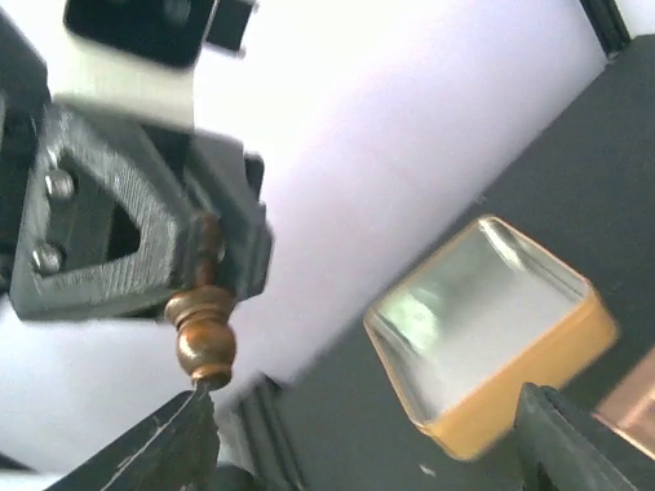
**Question:** quick q: pixel (495, 3) farther from cam than pixel (180, 344)?
**Answer:** Yes

**Question:** Distance of pixel (242, 456) from the lens? Roughly is fine.
**Answer:** 623 millimeters

**Question:** Tell which is farther away: pixel (145, 244) or pixel (433, 480).
**Answer:** Pixel (433, 480)

